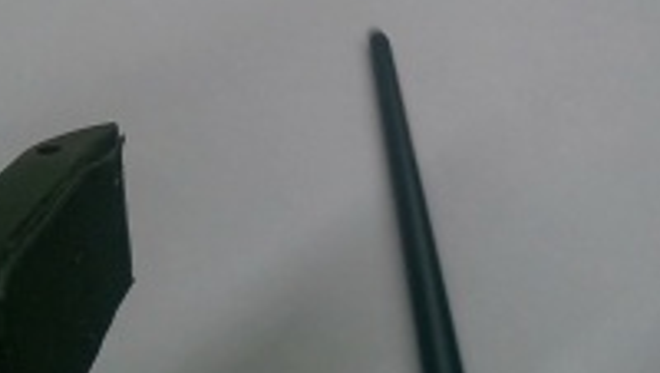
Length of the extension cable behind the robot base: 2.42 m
Input: Identify whichever of the spot at (552, 14) and the spot at (229, 288) lies farther from the camera.
Output: spot at (552, 14)
Input: Does the camera see the spot at (331, 368) from a shorter distance than the spot at (453, 77)? True or false?
Output: True.
Input: Which lies at a shorter distance from the camera: the spot at (37, 44) or the dark green pencil at (424, 272)?
Output: dark green pencil at (424, 272)
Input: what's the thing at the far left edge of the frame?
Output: Dark angular piece, likely a gripper finger
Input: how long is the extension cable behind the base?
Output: The extension cable behind the robot base is 2.42 m long.
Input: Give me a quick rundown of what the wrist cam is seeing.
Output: A dark, thin rod-like object, possibly a pencil or stick, runs up from the bottom edge right of center over a plain pale grey surface. A dark, angular piece that looks like a gripper finger comes in from the left edge. The image is dim and a bit blurry.
